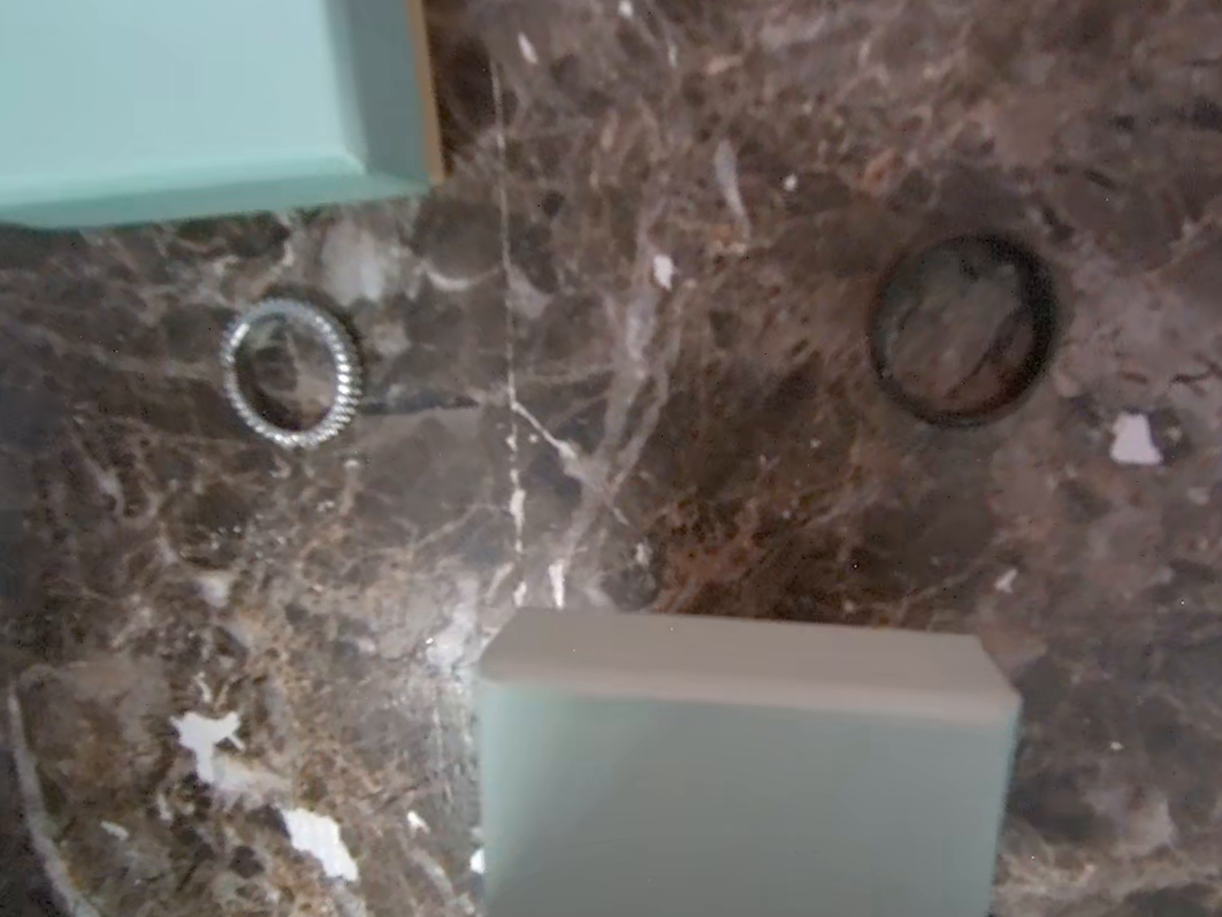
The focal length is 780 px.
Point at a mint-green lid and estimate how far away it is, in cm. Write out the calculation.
Pixel: (742, 784)
Edge pixels: (482, 897), (991, 897)
Size in pixels = 991 − 482 = 509 px
Actual size ≈ 5.0 cm
Depth = focal length × actual size / size in pixels = 780 × 5.0 / 509 = 7.7 cm
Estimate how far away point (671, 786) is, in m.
0.074
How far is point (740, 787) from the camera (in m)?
0.073
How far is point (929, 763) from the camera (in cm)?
7.2
